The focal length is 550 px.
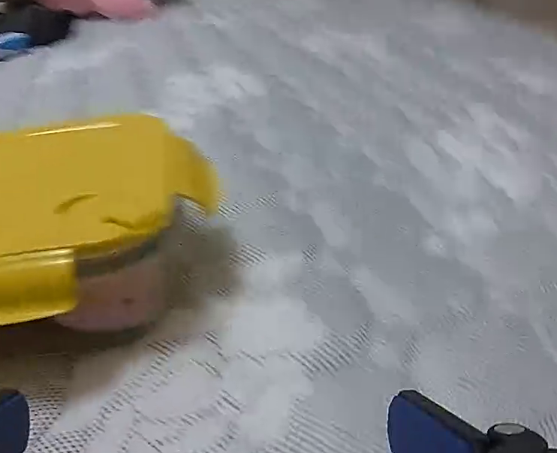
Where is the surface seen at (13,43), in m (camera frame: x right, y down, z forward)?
(-0.419, -0.304, 0.803)

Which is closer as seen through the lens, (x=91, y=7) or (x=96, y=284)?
(x=96, y=284)

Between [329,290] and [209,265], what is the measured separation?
0.07 metres

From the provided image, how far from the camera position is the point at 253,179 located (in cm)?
38.7

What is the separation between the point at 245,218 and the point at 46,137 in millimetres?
128

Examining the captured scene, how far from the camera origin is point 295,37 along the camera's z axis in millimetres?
784

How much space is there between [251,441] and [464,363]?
99 millimetres

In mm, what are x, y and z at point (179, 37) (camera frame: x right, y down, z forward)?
(-146, -295, 826)

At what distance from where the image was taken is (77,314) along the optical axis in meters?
0.23

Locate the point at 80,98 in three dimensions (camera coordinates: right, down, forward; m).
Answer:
(-0.216, -0.145, 0.585)

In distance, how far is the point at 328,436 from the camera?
0.20 metres

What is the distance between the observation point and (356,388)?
0.22 m

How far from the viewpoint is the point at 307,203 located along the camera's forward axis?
0.35m

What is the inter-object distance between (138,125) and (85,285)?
4.86 inches

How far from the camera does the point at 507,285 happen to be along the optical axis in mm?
275

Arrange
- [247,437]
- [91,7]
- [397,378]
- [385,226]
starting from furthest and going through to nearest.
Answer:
[91,7] > [385,226] > [397,378] > [247,437]

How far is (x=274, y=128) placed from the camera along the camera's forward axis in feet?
1.54

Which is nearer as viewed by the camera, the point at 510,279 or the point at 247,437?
the point at 247,437

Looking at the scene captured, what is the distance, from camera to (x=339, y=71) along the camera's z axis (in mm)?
618

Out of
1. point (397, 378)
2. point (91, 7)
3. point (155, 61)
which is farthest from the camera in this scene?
point (91, 7)

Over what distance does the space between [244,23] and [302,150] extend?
54.5cm

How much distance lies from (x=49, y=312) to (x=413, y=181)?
0.867 ft

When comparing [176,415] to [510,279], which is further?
[510,279]
